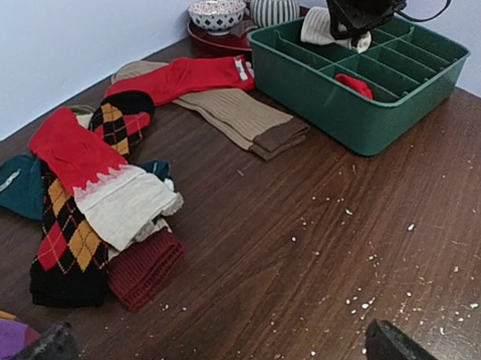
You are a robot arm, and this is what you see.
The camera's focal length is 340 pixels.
- To center the gripper on the sock near <262, 129>, go left or right?
= right
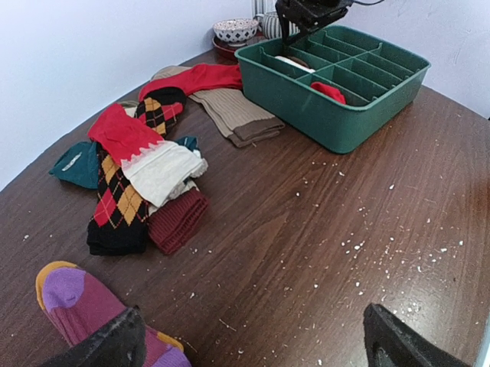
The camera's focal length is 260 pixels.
- To center the gripper on the sock near <172, 225>, go left or right?
= left
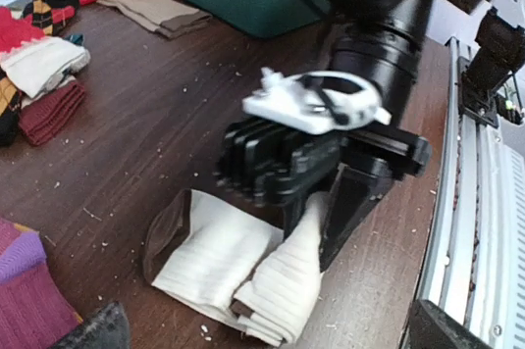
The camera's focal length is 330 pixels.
- To center the gripper on the magenta sock near <9, 311>, go left or right?
= left
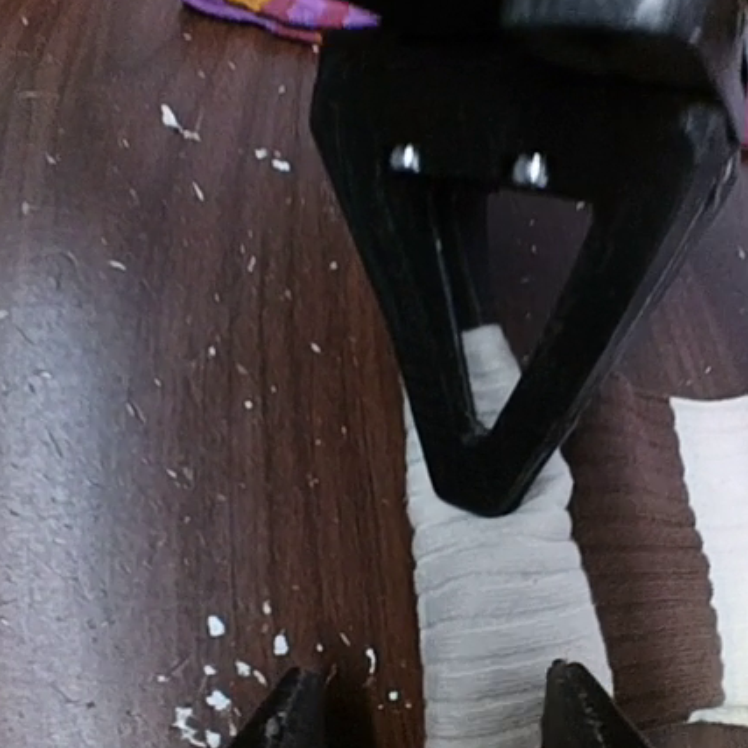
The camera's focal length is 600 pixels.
- To center the gripper on the cream sock near <507, 606>, go left or right?
= right
